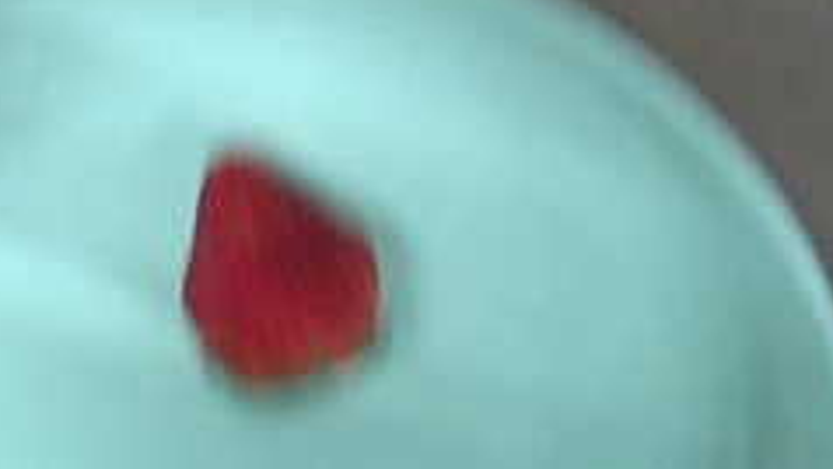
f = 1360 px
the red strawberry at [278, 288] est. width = 1.2 inches
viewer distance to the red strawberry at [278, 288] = 7.9 inches
